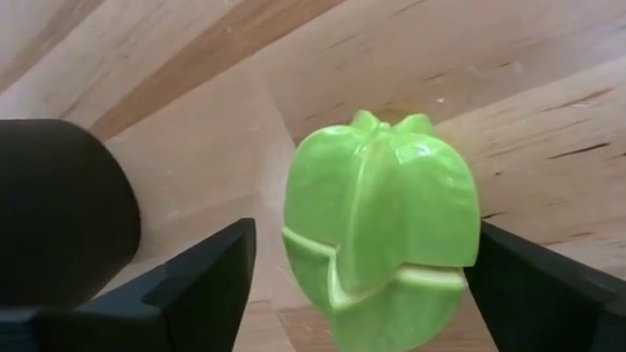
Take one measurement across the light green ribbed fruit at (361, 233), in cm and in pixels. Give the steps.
Actual size: about 5.1 cm
Edges: (282, 233), (479, 233)
Size in pixels = 479 - 282 = 197 px
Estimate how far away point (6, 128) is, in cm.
13.8
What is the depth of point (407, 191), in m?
0.08
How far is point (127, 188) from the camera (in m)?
0.16
